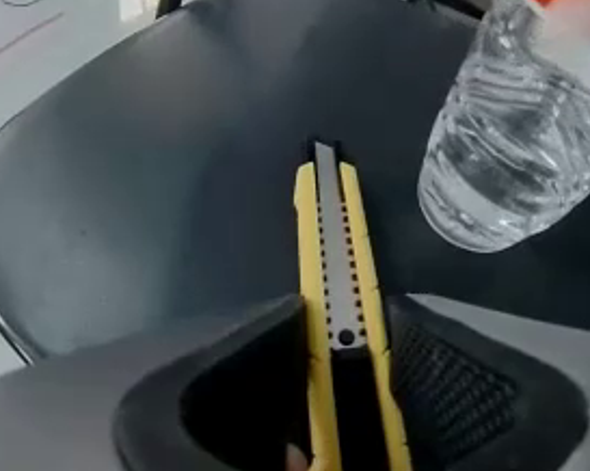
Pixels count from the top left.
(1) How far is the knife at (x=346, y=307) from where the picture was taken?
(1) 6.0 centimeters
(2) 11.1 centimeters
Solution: (2)
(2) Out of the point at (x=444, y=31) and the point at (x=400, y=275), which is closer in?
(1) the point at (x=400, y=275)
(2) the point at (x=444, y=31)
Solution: (1)
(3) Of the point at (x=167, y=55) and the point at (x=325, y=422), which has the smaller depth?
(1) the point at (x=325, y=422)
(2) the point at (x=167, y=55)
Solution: (1)
